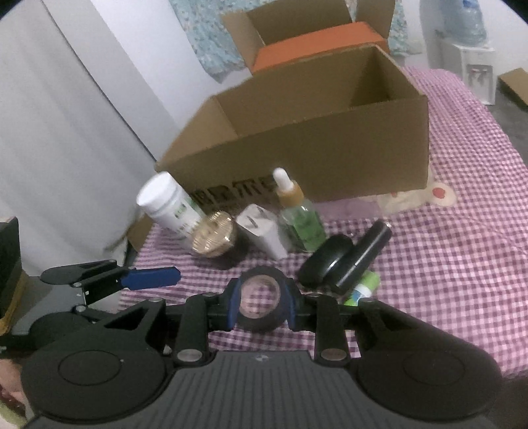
Question: I need the width of the white bottle near (x=162, y=198). Measure in meters.
Answer: Looks like 0.047 m.

Question: Work out whether the box near (x=343, y=119) or the white bottle near (x=162, y=198) is the more distant one.
Answer: The white bottle is further away.

Question: Camera-to-black tape roll near (x=270, y=277) range? Measure in meters.
Answer: Its depth is about 0.236 m.

